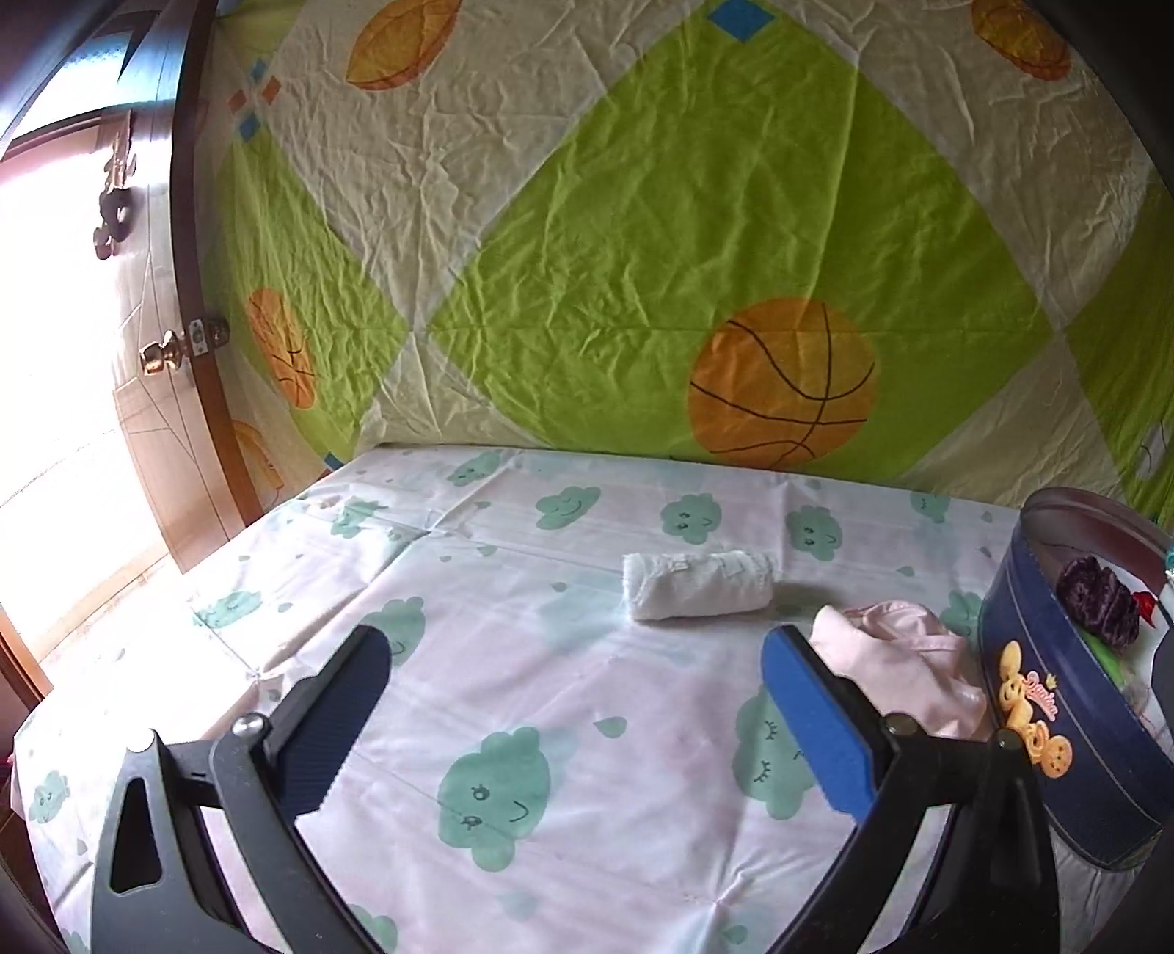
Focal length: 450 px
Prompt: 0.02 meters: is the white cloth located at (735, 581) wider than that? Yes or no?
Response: yes

